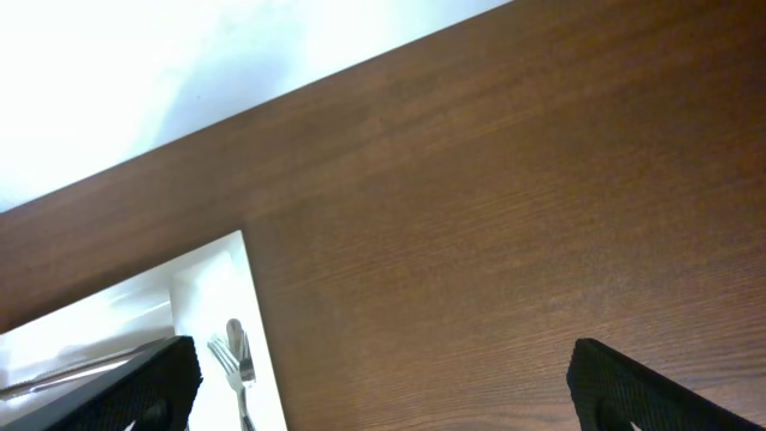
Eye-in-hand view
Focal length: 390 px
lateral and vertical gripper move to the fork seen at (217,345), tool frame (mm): left: 175, then down: 228
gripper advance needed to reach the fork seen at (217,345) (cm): 24.4
